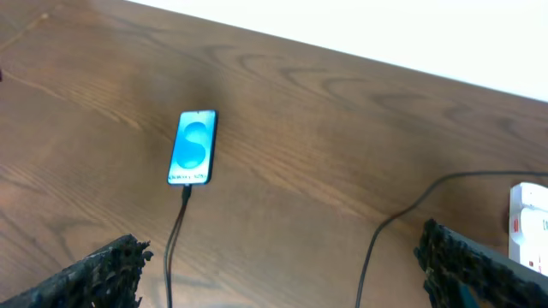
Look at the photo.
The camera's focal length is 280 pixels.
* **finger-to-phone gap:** 42.5 centimetres.
